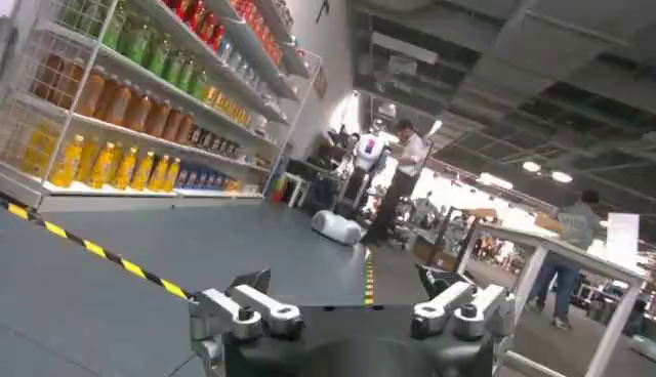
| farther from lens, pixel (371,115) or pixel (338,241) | Pixel (371,115) |
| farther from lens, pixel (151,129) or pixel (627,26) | Pixel (627,26) |
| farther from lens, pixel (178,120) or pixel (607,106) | Pixel (607,106) |
